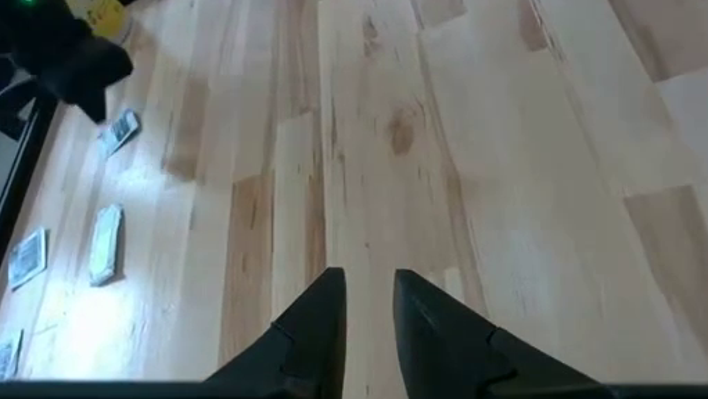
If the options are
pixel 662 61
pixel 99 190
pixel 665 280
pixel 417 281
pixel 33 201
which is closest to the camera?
pixel 417 281

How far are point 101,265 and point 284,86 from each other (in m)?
0.240

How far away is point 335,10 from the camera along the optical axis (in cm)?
44.5

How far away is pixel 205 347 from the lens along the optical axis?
1.047 ft

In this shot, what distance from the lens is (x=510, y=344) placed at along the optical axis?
7.0cm

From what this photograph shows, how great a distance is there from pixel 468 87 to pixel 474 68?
18 millimetres

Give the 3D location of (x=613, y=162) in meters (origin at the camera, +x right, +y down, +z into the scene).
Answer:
(0.149, -0.021, 0.266)

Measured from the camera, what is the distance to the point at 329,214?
331 mm

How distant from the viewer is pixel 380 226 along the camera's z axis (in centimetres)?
30.8

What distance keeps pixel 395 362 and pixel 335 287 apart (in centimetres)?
18.6

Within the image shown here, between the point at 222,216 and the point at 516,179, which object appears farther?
the point at 222,216

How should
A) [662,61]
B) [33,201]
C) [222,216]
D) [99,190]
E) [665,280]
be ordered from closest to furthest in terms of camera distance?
[665,280] < [662,61] < [222,216] < [99,190] < [33,201]

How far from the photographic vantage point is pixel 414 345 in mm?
86

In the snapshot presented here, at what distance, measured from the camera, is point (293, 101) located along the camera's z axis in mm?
406

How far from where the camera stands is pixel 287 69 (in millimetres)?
432

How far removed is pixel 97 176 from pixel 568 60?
466 mm

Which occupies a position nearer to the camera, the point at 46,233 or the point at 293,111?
the point at 293,111

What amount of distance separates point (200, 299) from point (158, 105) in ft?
0.857

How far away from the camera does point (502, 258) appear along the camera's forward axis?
0.265 metres

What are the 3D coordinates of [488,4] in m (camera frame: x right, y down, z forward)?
(0.106, -0.154, 0.365)

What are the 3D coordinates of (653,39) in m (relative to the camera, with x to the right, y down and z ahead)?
(0.188, -0.100, 0.293)

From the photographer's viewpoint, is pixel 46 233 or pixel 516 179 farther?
pixel 46 233

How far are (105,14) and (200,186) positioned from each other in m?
0.352
